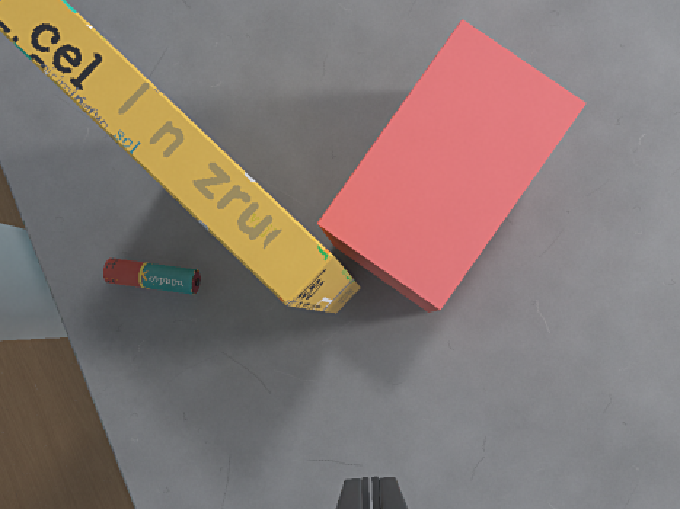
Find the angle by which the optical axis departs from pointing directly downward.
8°

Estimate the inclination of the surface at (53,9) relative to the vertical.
90°

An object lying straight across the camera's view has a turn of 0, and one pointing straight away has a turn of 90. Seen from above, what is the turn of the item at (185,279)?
8°

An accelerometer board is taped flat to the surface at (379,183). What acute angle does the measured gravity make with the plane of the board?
90°

